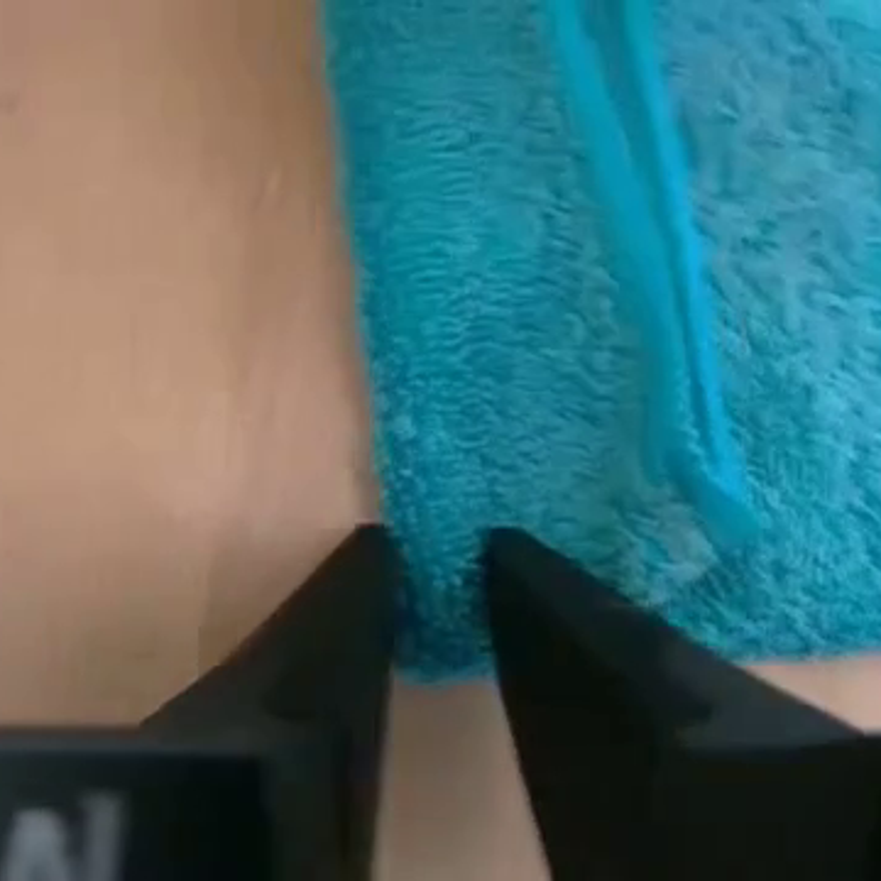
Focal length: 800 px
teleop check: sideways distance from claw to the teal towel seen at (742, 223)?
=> Right by 1.8 inches
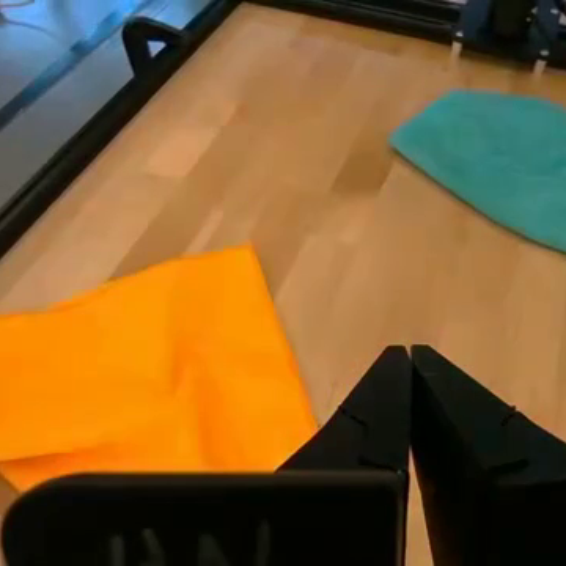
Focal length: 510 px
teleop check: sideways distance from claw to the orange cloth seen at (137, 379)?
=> Left by 6.6 inches
